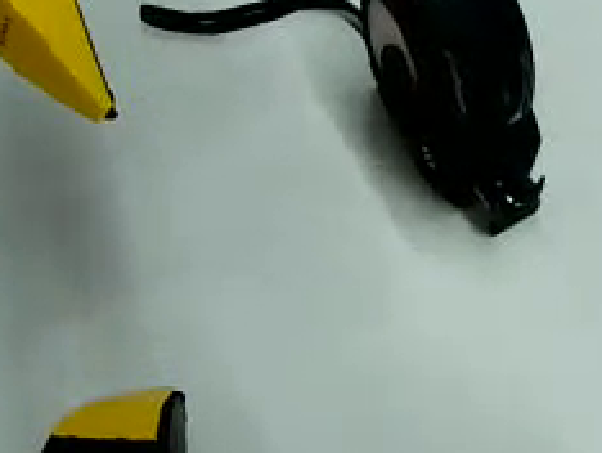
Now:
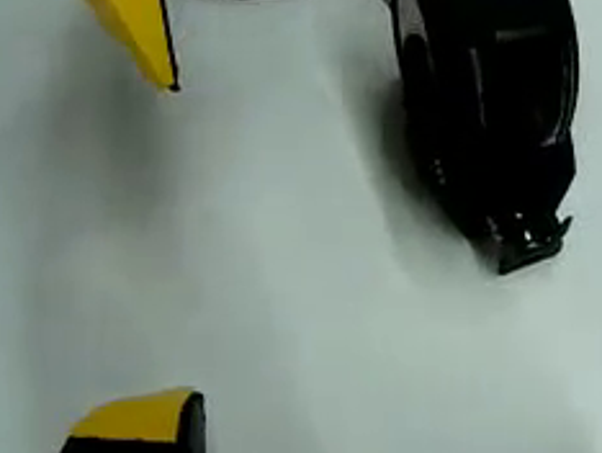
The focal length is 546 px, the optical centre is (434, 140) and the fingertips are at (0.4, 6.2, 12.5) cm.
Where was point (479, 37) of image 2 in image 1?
[450, 41]
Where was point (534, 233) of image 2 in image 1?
[515, 195]
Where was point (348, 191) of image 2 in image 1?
[345, 190]
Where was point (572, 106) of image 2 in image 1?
[531, 87]
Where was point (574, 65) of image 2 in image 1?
[529, 54]
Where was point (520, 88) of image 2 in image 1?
[490, 78]
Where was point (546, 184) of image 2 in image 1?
[518, 153]
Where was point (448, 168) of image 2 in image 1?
[436, 153]
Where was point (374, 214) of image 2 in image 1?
[373, 206]
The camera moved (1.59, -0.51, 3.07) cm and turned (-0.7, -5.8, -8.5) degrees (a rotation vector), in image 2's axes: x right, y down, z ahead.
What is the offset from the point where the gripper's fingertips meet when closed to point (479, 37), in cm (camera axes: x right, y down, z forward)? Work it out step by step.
Same point in image 1: (450, 41)
Lens distortion: small
Corrected for the turn = (450, 41) rotated by (0.7, 5.8, 8.5) degrees = (521, 41)
Shift in x = 521 - 479 = 42 px
Pixels from centre = 521 - 434 = 87 px
Depth = (focal length * move right - pixels from centre * move ahead) / shift = (546 * 1.59 - 87 * 3.07) / 42 = (868.14 - 267.09) / 42 = 601.05 / 42 = 14.3 cm
Right of the camera = (x - centre x) * depth / focal length = (479 - 434) * 14.3 / 546 = 1.2 cm
Down from the camera = (y - centre y) * depth / focal length = (37 - 140) * 14.3 / 546 = -2.7 cm
From the fingertips = (right, down, depth) - fingertips = (1.2, -2.7, 14.3) - (0.4, 6.2, 12.5) = (0.8, -8.9, 1.8) cm
Would the fingertips close on that exact spot? no
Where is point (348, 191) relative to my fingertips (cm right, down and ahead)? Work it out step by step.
Same point in image 1: (345, 190)
Lens distortion: small
Corrected for the turn = (345, 190) rotated by (0.7, 5.8, 8.5) degrees = (395, 173)
Shift in x = 395 - 348 = 47 px
Pixels from centre = 395 - 434 = -39 px
Depth = (focal length * move right - pixels from centre * move ahead) / shift = (546 * 1.59 - (-39) * 3.07) / 47 = (868.14 - (-119.73)) / 47 = 987.87 / 47 = 21.0 cm
Right of the camera = (x - centre x) * depth / focal length = (348 - 434) * 21.0 / 546 = -3.3 cm
Down from the camera = (y - centre y) * depth / focal length = (191 - 140) * 21.0 / 546 = 2.0 cm
From the fingertips = (right, down, depth) - fingertips = (-3.3, 2.0, 21.0) - (0.4, 6.2, 12.5) = (-3.7, -4.2, 8.5) cm
Would the fingertips close on that exact spot? no
